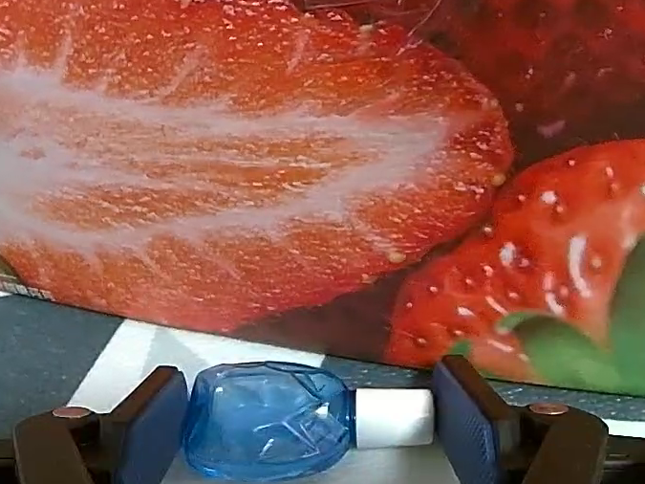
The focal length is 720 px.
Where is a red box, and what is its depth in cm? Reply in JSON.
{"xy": [407, 76], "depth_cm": 12.9}
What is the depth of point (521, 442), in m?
0.098
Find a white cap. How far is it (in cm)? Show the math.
Location: (391, 417)
Edges: (394, 388), (394, 447)
Apparent size = 447 - 388 = 59 px
Real size ~ 1.2 cm
Distance from the camera = focal length * real size / apparent size = 720 * 1.2 / 59 = 14.6 cm
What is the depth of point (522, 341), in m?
0.157
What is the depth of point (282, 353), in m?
0.185
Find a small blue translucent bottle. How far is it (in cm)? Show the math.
Location: (258, 421)
Edges: (307, 366), (307, 474)
Apparent size = 474 - 366 = 108 px
Real size ~ 2.2 cm
Distance from the camera = focal length * real size / apparent size = 720 * 2.2 / 108 = 14.7 cm
